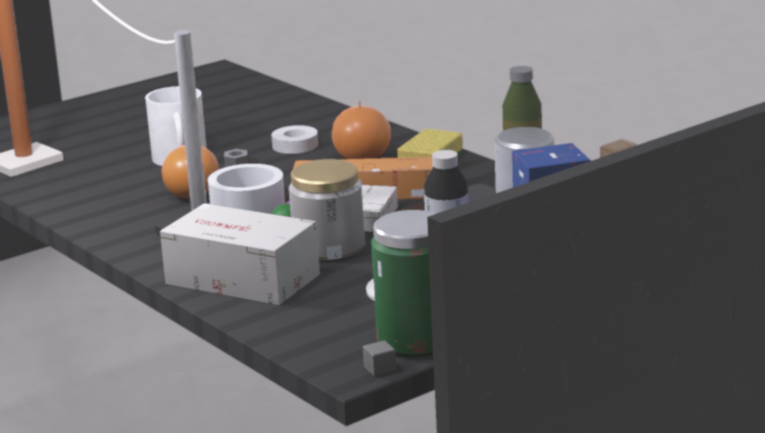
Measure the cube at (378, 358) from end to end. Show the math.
True size: about 3.3 cm
Endpoints: (363, 359), (395, 357)
Size in the image = sqrt((395 - 363)^2 + (359 - 357)^2) = 32 px
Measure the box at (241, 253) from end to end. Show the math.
True size: about 18.7 cm
Endpoints: (162, 241), (318, 266)
Size in the image = sqrt((318 - 162)^2 + (266 - 241)^2) = 158 px
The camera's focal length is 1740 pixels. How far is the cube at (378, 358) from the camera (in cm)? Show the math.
Distance = focal length * true size / size in the image = 1740 * 3.3 / 32 = 179.4 cm
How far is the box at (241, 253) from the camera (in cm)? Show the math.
Distance = focal length * true size / size in the image = 1740 * 18.7 / 158 = 205.9 cm
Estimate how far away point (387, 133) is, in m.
2.398
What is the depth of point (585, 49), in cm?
560.7
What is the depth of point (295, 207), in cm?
209.0
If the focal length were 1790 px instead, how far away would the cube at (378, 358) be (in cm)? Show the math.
Distance = focal length * true size / size in the image = 1790 * 3.3 / 32 = 184.6 cm
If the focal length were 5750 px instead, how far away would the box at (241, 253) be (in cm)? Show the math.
Distance = focal length * true size / size in the image = 5750 * 18.7 / 158 = 680.5 cm
